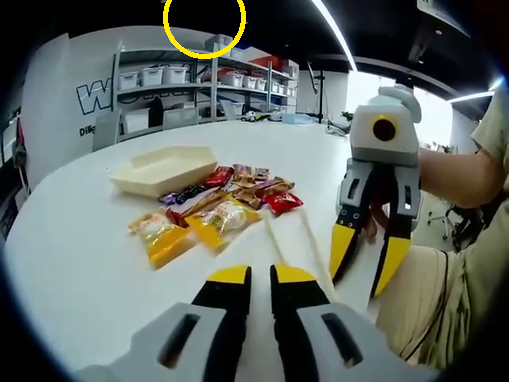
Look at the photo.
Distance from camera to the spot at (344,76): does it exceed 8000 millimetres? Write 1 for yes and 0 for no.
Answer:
0
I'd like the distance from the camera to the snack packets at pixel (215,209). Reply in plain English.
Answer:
It's 174 millimetres away.
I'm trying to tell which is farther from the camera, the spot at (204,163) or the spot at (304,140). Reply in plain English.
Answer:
The more distant is the spot at (304,140).
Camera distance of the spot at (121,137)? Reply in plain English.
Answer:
Depth: 1455 millimetres.
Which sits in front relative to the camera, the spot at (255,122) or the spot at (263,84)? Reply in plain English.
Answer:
The spot at (255,122) is closest.
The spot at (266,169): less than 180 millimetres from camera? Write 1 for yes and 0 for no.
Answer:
0
